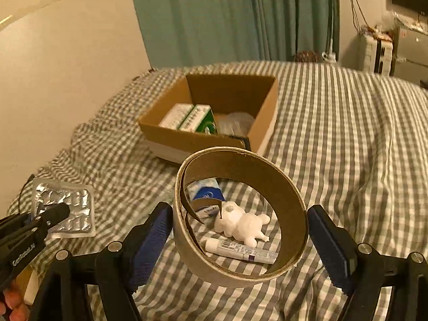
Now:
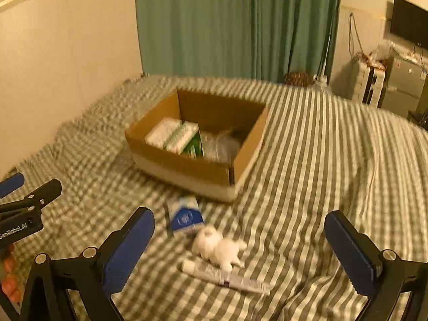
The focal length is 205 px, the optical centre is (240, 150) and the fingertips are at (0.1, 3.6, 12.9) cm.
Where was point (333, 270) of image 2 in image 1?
[359, 238]
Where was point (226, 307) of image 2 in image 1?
[253, 284]
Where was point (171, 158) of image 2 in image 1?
[185, 138]
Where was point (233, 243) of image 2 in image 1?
[255, 218]
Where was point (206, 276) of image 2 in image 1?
[231, 252]
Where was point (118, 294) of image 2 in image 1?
[143, 285]
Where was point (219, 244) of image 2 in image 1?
[241, 220]
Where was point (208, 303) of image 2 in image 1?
[234, 281]
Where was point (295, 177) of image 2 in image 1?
[313, 148]
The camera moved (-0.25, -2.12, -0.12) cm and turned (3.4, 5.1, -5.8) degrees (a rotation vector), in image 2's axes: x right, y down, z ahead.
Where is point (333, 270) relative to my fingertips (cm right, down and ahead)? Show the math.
Same point in image 1: (359, 238)
Lens distortion: too large to triangulate
Depth by eye ≈ 21.8 cm
Right of the camera ≈ 12.5 cm
Down from the camera ≈ 16.0 cm
Offset = (right, down, depth) - fingertips = (12.5, 16.0, 21.8) - (0.1, 3.6, 12.9) = (12.4, 12.4, 8.9) cm
Between the fingers? no
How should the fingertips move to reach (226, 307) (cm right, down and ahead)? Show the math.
Same point in image 1: (253, 284)
Lens distortion: too large to triangulate
Depth by eye ≈ 19.1 cm
Right of the camera ≈ -1.6 cm
Down from the camera ≈ 18.8 cm
Offset = (right, down, depth) - fingertips = (-1.6, 18.8, 19.1) - (0.1, 3.6, 12.9) = (-1.7, 15.2, 6.2) cm
Between the fingers? no
